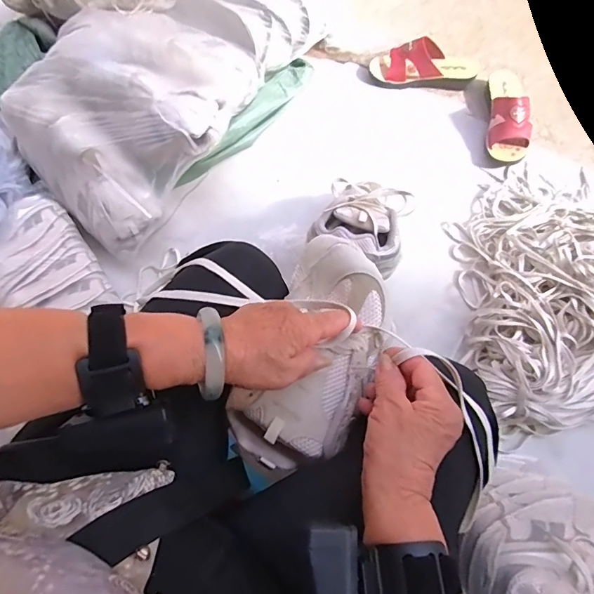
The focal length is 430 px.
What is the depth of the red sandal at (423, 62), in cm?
93.9
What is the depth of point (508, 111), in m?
0.855
